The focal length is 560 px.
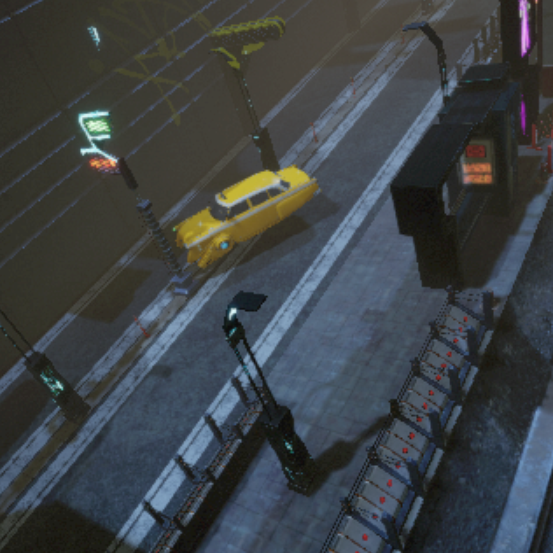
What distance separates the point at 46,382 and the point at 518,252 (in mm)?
13648

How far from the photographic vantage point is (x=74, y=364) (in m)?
18.1

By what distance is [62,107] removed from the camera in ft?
65.5

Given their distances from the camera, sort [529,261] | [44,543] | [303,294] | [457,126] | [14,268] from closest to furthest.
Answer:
[44,543]
[457,126]
[529,261]
[303,294]
[14,268]

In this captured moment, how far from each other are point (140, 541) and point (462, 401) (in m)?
7.93

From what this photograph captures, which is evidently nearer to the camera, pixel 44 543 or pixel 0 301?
pixel 44 543

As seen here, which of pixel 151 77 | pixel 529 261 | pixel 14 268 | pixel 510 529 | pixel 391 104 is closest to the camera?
pixel 510 529

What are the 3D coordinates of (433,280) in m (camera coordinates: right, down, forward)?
(4.26, 0.18, 15.69)

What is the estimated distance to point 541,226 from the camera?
16805mm

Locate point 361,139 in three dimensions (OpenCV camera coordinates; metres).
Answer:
(3.48, -5.66, 24.14)

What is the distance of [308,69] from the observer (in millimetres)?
32771

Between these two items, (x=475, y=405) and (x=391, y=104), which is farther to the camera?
(x=391, y=104)

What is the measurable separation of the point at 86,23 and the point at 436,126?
1338 cm

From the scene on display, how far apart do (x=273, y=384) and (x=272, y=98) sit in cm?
1959

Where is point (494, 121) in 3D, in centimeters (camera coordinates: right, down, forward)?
(577, -408, 1565)

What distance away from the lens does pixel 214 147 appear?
88.0 ft

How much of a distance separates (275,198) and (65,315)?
8.99 m

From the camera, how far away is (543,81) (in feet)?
71.0

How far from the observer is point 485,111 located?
1533 centimetres

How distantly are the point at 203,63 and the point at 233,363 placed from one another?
50.7 feet

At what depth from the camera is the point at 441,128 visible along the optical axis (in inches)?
581

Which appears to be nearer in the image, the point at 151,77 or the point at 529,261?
the point at 529,261

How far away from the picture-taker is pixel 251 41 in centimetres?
2463
